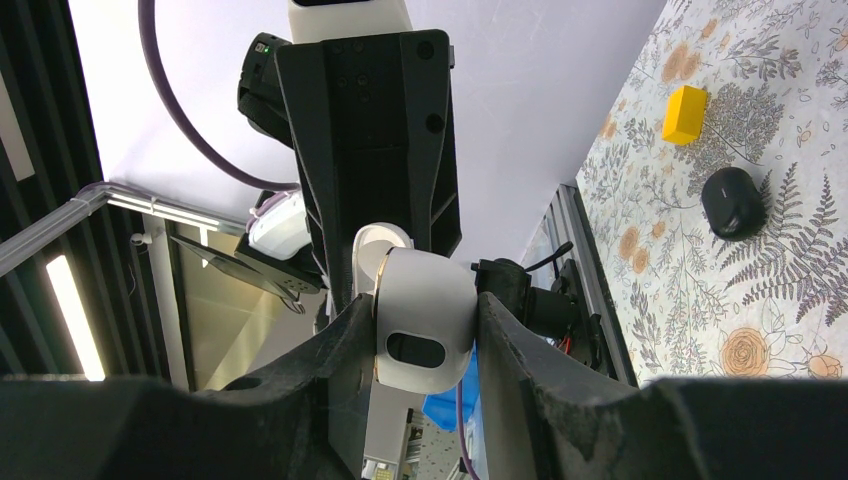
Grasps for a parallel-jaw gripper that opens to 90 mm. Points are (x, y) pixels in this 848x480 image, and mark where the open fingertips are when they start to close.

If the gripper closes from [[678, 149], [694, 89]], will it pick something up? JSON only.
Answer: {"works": true}

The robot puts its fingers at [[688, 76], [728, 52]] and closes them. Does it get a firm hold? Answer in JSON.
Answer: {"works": false, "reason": "misses"}

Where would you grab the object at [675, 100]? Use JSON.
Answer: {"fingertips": [[671, 148], [711, 86]]}

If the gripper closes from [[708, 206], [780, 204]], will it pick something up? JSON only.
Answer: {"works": true}

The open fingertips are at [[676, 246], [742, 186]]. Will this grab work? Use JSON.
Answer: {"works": false, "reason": "finger_hits_object"}

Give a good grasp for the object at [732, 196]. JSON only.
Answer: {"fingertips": [[709, 256], [791, 185]]}

